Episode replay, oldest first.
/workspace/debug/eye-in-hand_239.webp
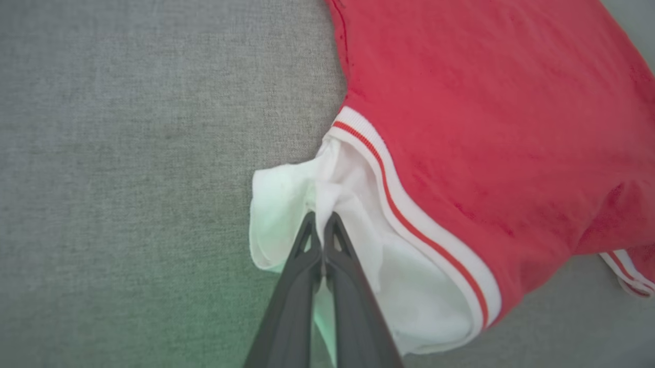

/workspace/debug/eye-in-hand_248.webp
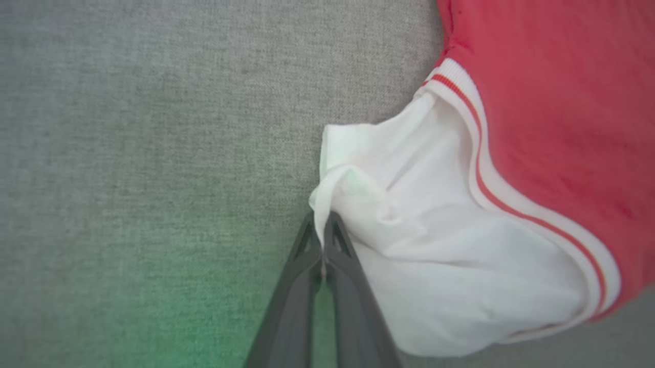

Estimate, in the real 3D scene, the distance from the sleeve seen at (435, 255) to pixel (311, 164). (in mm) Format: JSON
{"estimate_mm": 60}
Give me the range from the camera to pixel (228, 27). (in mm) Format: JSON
{"estimate_mm": 97}
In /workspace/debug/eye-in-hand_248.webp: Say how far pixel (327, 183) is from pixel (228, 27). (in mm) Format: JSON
{"estimate_mm": 73}
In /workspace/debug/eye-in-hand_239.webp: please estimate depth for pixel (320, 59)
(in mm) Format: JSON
{"estimate_mm": 136}
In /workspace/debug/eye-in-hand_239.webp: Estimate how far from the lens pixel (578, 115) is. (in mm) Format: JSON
{"estimate_mm": 169}
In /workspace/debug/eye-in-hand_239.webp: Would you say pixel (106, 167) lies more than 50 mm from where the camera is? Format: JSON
{"estimate": true}
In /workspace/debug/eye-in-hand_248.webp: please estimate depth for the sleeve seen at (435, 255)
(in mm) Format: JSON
{"estimate_mm": 98}
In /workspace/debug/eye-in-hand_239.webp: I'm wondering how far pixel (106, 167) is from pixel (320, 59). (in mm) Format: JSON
{"estimate_mm": 115}
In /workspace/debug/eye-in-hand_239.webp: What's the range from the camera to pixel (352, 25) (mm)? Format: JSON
{"estimate_mm": 148}
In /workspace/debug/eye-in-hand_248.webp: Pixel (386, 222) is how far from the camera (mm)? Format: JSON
{"estimate_mm": 97}
